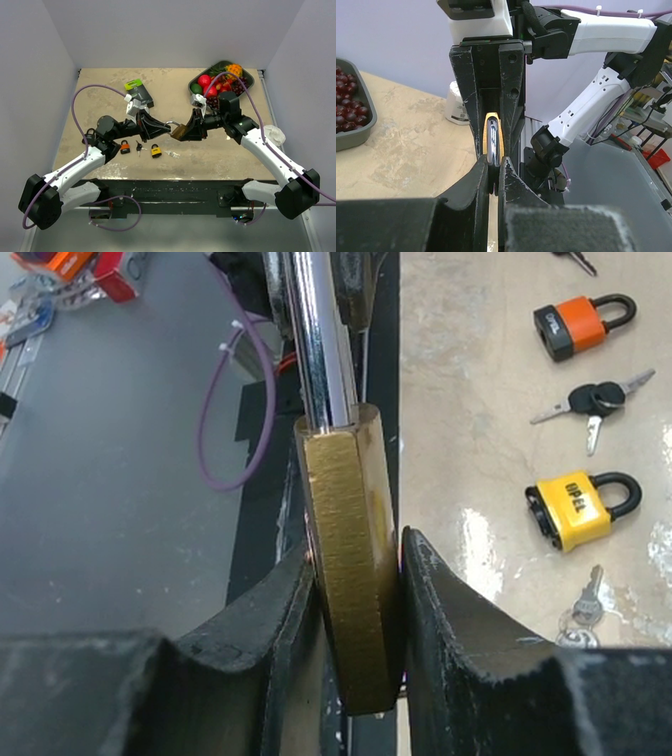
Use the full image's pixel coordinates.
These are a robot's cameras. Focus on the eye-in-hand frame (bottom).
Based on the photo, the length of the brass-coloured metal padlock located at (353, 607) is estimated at 5.7 cm.
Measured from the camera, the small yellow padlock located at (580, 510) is 35.6 cm away.
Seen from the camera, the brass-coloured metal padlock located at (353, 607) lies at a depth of 10.8 cm.
